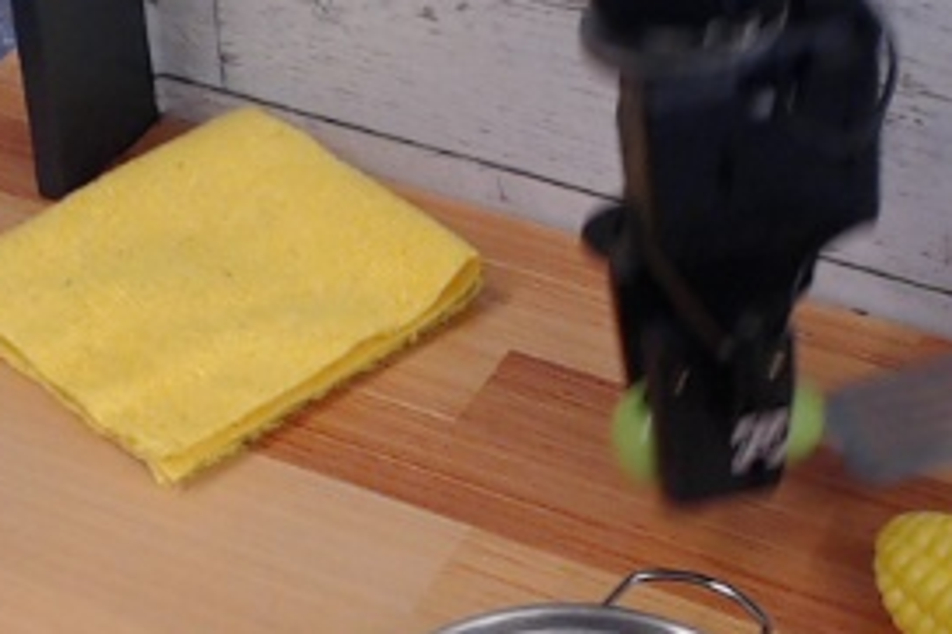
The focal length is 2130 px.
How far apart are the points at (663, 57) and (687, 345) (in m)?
0.060
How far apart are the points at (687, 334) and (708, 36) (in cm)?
6.2
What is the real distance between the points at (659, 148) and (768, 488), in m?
0.089
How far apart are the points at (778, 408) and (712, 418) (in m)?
0.027
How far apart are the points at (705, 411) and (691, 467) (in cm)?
1.7
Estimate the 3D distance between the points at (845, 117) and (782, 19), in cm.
2.4
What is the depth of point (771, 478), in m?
0.465
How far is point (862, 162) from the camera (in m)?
0.426
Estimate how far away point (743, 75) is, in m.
0.409
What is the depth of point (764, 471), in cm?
46.6
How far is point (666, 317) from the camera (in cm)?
48.2
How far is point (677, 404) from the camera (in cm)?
43.9
